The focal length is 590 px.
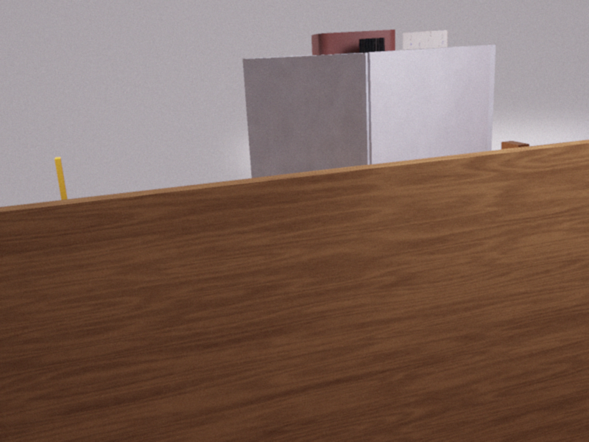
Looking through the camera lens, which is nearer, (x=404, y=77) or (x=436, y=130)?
(x=404, y=77)

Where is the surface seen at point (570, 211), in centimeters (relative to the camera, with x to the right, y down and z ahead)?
(30.9, -1.1, 65.7)

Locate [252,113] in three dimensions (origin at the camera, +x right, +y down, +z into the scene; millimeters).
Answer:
(-79, -201, 1102)

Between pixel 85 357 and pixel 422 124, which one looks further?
pixel 422 124

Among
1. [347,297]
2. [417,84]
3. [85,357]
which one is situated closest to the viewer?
[85,357]

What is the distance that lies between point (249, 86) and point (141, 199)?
624 mm

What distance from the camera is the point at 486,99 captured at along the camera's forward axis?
104.3 cm

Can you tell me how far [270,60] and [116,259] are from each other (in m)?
0.60

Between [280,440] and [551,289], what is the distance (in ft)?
1.15

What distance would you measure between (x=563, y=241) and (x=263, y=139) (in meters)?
0.58

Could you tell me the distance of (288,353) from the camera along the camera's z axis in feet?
1.95

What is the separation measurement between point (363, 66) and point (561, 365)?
1.576 feet

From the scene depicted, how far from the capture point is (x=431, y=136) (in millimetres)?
966

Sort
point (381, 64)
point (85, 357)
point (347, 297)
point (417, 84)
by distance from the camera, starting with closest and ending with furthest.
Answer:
point (85, 357) < point (347, 297) < point (381, 64) < point (417, 84)

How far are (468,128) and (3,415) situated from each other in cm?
82.6

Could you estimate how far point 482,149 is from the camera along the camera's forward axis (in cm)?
106.4

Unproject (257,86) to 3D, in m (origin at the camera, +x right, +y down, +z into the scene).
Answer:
(-0.068, -0.245, 1.071)

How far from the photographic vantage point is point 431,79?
3.087 feet

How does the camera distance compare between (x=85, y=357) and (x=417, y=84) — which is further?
(x=417, y=84)

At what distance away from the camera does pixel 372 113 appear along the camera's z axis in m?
0.87

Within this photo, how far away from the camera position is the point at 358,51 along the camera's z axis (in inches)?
37.48

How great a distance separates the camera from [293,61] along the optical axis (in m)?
0.98

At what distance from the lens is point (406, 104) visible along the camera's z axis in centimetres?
91.4
